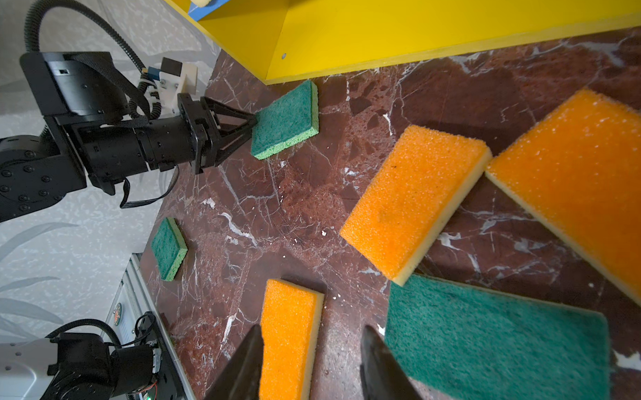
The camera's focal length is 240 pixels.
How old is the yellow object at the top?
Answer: I can't tell its age from the photo.
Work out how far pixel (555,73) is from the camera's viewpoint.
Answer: 19cm
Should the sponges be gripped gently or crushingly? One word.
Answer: Gently
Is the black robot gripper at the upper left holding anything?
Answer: Yes, a green sponge
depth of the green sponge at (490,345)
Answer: 16cm
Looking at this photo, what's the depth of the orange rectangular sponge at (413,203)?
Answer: 19cm
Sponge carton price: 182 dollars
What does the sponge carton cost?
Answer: 182 dollars
